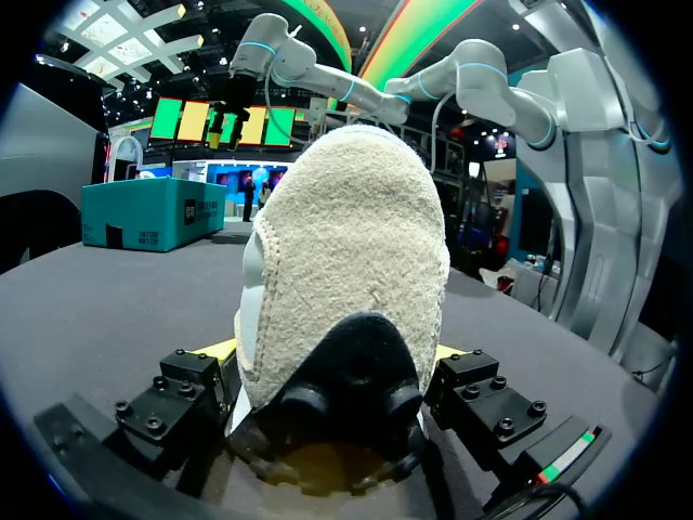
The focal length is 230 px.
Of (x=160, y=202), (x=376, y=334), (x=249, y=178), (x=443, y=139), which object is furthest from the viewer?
(x=249, y=178)

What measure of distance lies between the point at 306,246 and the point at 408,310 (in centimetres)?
3.4

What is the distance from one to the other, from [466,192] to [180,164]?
589.0 cm

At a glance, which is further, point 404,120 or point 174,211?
point 404,120

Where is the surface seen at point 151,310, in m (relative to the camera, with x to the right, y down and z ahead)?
(-0.178, 0.048, 0.158)

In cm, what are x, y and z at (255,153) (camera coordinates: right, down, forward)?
(-198.5, -248.9, 471.6)

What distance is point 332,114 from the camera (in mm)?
2097

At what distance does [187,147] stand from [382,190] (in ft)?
20.18

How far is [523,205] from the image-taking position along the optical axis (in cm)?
97.3

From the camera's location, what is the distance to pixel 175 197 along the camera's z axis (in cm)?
34.8

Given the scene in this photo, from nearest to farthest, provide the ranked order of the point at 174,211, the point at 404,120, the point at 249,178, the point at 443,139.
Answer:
the point at 174,211
the point at 404,120
the point at 443,139
the point at 249,178

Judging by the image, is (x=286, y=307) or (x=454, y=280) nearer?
(x=286, y=307)

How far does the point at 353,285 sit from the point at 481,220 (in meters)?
3.44

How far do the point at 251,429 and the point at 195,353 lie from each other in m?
0.04

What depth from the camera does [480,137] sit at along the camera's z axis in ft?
10.45

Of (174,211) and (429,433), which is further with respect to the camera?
(174,211)

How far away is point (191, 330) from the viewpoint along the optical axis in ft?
0.49

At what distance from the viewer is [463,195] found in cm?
252.0

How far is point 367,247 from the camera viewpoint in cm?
6.3

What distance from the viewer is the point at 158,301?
0.18 meters

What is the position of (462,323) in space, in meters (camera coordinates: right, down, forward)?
(0.136, 0.070, 0.220)

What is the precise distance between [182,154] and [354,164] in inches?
242.24

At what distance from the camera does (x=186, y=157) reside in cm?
423.0
